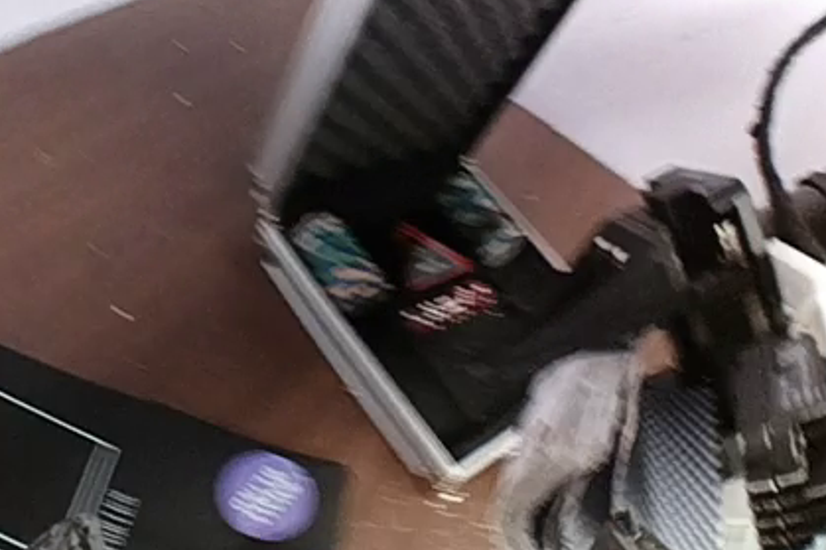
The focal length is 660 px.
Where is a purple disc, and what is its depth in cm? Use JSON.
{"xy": [265, 491], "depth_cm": 32.8}
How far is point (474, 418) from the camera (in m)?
0.401
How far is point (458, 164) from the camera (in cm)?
54.7
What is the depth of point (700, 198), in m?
0.179
